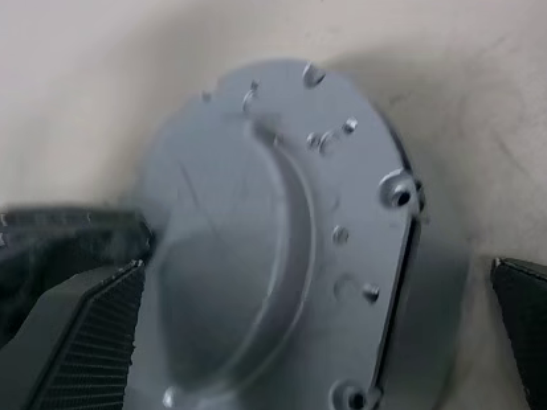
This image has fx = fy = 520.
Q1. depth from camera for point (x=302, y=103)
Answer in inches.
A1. 4.1 in

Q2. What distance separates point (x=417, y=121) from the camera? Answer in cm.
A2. 12.4 cm

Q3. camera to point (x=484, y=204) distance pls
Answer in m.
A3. 0.107 m

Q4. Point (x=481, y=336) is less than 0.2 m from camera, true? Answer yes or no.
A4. yes

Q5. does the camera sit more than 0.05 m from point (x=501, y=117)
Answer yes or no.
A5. yes

